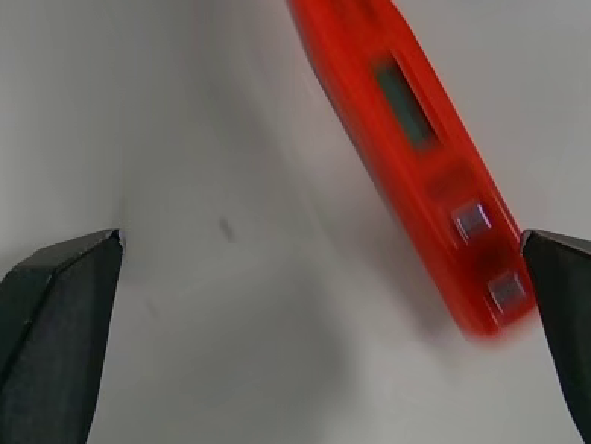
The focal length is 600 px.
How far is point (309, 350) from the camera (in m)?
0.11
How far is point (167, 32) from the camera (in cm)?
10.6
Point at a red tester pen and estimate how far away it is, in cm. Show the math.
Location: (398, 113)
Edges: (336, 110), (425, 60)
Size in the image = √((425 − 336)² + (110 − 60)²) = 102 px
Actual size ≈ 1.7 cm
Distance from the camera = focal length × actual size / size in the image = 600 × 1.7 / 102 = 10.0 cm
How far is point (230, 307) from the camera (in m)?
0.11
